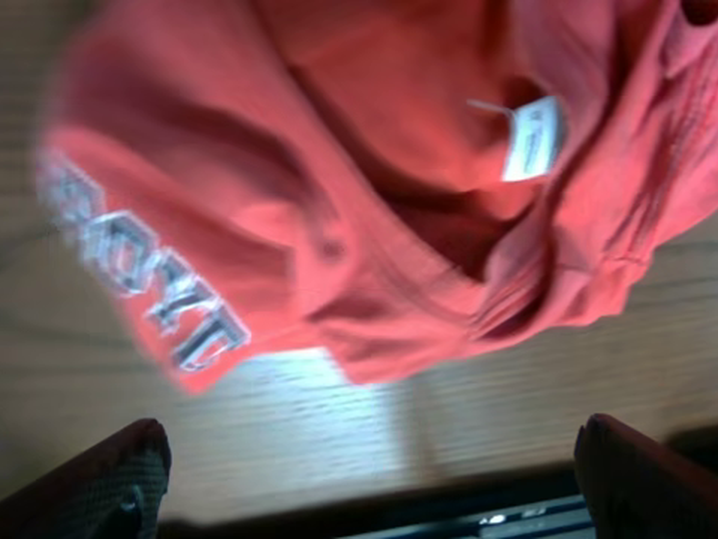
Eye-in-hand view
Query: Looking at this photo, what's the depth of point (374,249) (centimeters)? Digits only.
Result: 15.5
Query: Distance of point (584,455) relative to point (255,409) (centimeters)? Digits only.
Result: 20.0
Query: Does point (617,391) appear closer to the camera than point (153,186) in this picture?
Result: no
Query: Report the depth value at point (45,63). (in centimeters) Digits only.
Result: 18.6
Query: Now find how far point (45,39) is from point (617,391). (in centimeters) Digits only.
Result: 33.3
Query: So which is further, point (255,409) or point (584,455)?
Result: point (255,409)
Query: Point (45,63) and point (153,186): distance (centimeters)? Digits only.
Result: 8.9
